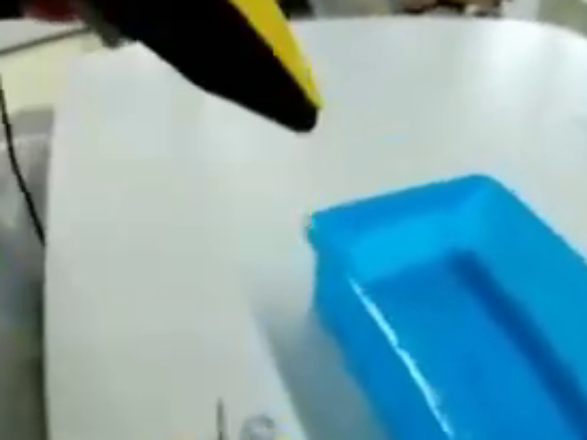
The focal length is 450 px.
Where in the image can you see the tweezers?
(220, 436)

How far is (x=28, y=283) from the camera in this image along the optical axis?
0.241 metres

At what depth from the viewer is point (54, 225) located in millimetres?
284

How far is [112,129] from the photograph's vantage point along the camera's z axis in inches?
15.93

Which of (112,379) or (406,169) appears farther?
(406,169)

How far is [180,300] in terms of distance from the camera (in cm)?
23.7

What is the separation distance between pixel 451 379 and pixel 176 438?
0.425ft

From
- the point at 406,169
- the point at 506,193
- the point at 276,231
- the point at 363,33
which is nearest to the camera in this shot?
the point at 506,193

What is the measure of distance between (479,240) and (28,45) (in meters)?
4.240

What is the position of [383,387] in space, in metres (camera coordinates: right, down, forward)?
(0.039, 0.068, 0.176)

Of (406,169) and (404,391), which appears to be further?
(406,169)

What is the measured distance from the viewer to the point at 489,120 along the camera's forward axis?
43.8cm

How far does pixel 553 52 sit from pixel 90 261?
33.81 inches

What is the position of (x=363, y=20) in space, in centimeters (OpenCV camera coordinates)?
(14.1, -36.3, 76.9)

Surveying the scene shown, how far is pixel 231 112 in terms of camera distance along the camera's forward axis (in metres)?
0.430

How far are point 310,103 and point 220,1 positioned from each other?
0.032m

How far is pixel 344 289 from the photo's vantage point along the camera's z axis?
19.1cm

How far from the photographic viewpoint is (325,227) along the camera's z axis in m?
0.214
